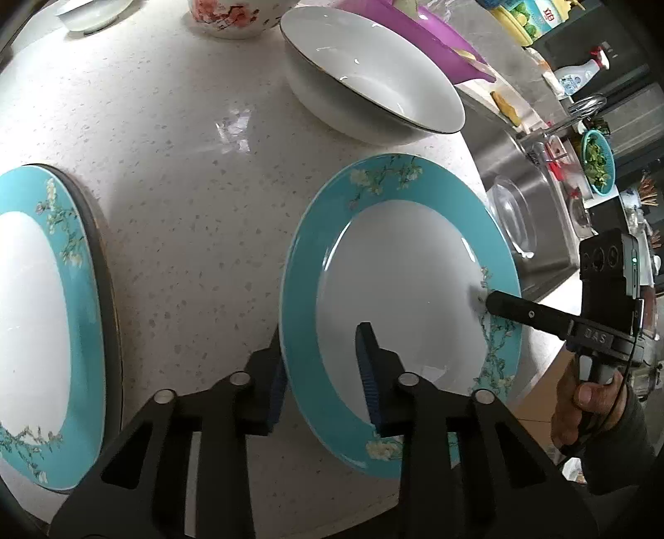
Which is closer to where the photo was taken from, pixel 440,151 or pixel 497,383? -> It looks like pixel 497,383 is nearer.
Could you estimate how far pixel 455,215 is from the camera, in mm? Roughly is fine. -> It's 178 mm away.
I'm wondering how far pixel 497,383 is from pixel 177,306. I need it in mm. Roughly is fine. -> Close to 217 mm.
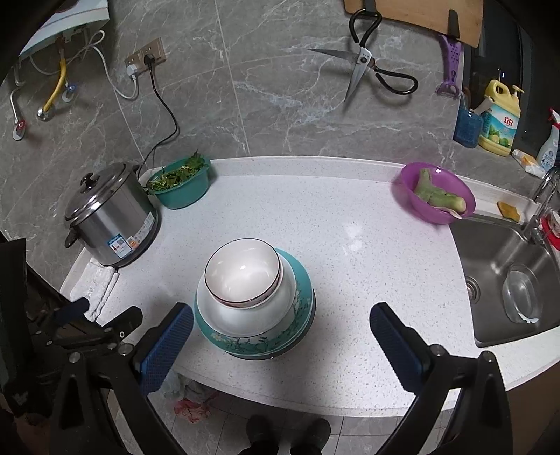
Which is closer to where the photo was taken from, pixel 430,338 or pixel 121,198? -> It looks like pixel 430,338 is nearer.
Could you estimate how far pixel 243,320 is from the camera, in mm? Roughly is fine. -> It's 286 mm away.
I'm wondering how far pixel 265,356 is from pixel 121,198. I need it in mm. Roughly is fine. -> Close to 458 mm.
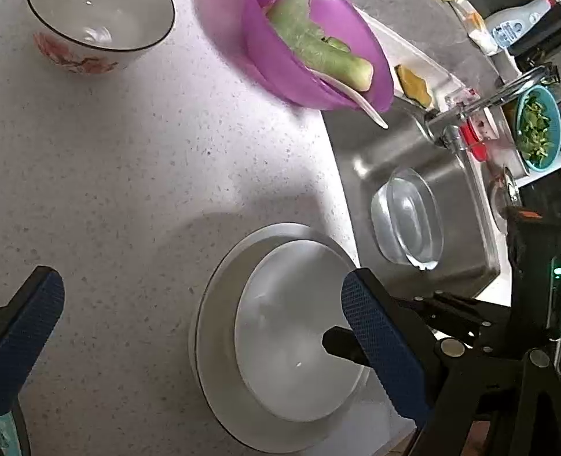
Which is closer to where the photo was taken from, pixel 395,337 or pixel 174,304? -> It looks like pixel 395,337 is nearer.
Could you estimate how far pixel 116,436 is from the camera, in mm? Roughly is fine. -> It's 171 mm away.
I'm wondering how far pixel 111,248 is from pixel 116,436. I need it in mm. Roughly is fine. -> Close to 118 mm.
